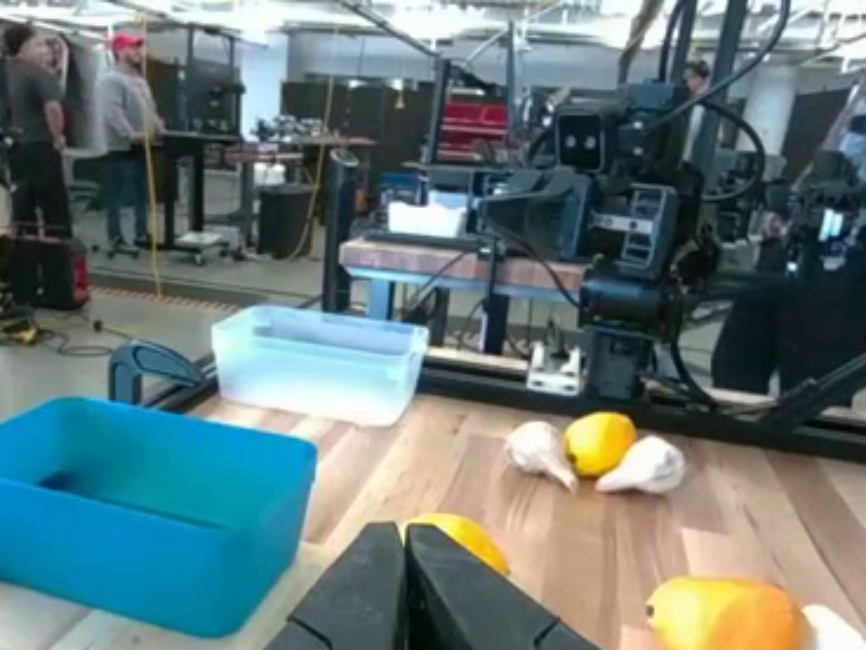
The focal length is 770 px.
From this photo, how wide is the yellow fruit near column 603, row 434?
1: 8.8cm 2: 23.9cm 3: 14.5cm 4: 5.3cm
4

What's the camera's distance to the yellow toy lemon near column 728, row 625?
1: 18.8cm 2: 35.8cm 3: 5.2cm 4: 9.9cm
2

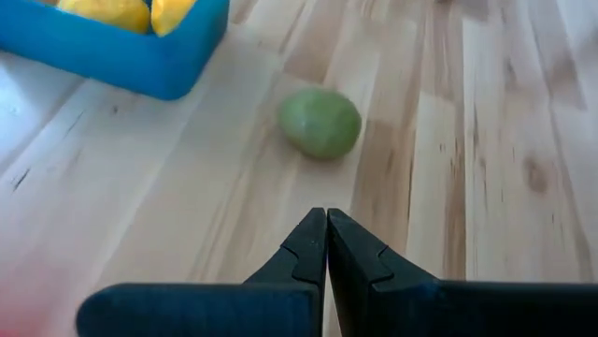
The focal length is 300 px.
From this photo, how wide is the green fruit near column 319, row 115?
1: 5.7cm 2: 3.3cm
1

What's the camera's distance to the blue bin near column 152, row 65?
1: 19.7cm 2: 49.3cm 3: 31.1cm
1

